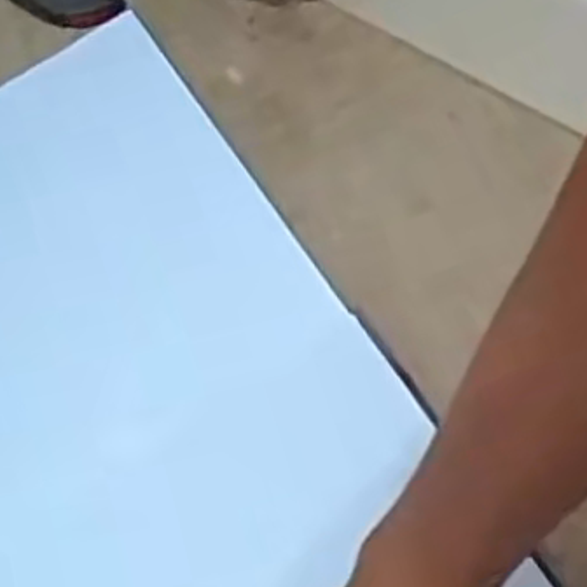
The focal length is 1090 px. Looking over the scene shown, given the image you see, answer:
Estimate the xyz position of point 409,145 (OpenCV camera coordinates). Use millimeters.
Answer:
(63, -80, 585)

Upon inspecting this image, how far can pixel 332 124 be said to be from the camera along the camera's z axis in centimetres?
58.9

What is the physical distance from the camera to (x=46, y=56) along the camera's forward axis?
1.956 ft

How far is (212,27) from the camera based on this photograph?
602 mm

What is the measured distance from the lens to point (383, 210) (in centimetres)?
57.0

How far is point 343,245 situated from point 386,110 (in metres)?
0.09

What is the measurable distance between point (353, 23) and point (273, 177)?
105 millimetres

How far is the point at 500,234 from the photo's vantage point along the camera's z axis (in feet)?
1.86

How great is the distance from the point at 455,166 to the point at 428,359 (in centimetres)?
10.3

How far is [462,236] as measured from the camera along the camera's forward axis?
0.56 metres

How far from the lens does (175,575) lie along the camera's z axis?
0.53m

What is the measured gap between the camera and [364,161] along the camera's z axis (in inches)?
22.89

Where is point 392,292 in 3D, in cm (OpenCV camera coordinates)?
(5.0, -0.1, 55.9)

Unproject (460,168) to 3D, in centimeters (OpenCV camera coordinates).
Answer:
(8.8, -6.7, 57.6)

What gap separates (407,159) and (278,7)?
0.12 metres

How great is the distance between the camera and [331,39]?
1.979 ft
